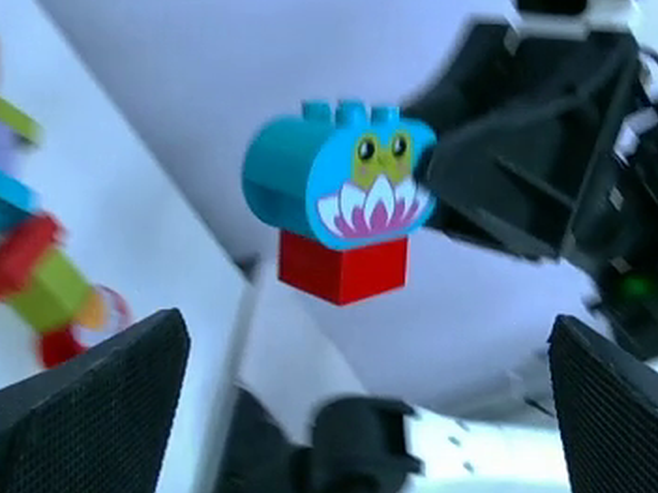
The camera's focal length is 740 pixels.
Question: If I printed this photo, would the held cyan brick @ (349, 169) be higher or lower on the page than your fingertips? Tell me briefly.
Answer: The held cyan brick @ (349, 169) is higher in the photo.

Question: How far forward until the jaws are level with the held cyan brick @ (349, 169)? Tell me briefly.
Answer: Looking down the gripper's axis, the fingertips are behind the held cyan brick @ (349, 169) by 8cm.

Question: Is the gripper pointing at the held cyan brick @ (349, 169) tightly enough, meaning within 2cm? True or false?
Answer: False

